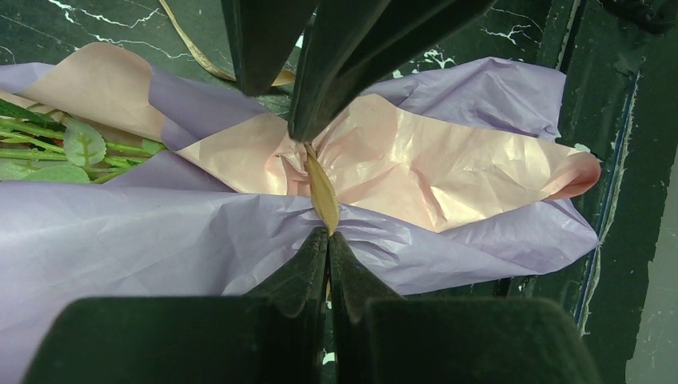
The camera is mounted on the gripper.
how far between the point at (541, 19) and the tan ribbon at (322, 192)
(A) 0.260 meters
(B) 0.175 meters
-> A
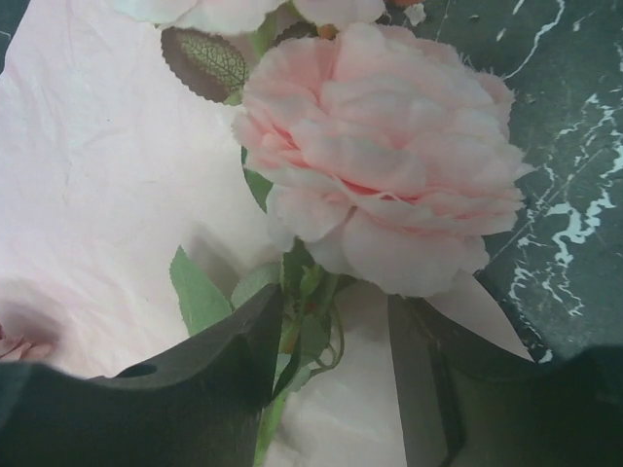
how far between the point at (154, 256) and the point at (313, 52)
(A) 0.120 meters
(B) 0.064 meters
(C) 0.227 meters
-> A
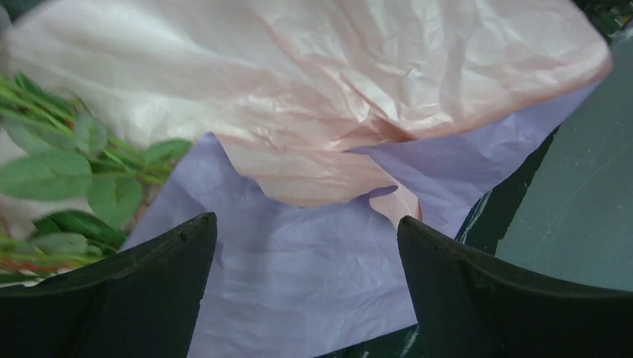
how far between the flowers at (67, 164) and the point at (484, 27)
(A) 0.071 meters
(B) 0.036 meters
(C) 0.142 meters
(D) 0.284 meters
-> D
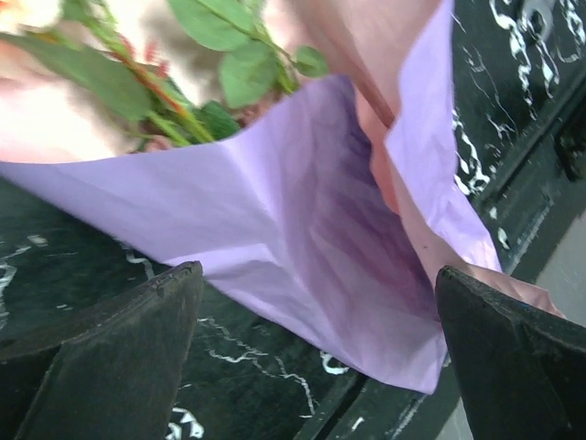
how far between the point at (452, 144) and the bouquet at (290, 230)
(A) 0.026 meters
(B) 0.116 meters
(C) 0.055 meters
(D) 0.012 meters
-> B
